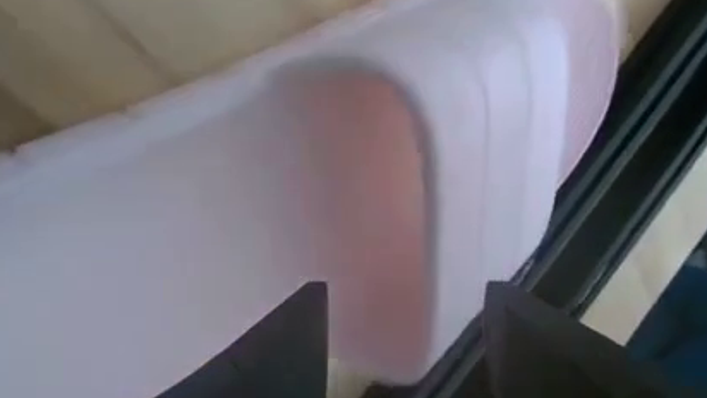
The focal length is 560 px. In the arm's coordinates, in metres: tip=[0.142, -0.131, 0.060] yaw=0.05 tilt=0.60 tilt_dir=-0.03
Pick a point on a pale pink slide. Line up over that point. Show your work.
Pale pink slide: at (247, 218)
Going straight down, the gripper lands at: (255, 185)
Gap right in the picture: about -0.003 m
Gap up in the picture: about -0.010 m
Picture right, in the arm's axes = (cos(yaw), sin(yaw)) = (cos(0.05), sin(0.05)) = (0.999, 0.050)
Picture up, in the arm's axes = (-sin(yaw), cos(yaw)) = (-0.050, 0.999)
Move = gap right * picture right + gap up * picture up = -0.003 * (0.999, 0.050) + (-0.010) * (-0.050, 0.999) = (-0.002, -0.010) m
Target = tip + move = (0.142, -0.131) + (-0.002, -0.010) = (0.140, -0.141) m
Distance to move = sqrt((-0.002)^2 + (-0.010)^2) = 0.010 m
Already lined up (within 0.02 m)? 0.010 < 0.02, so yes
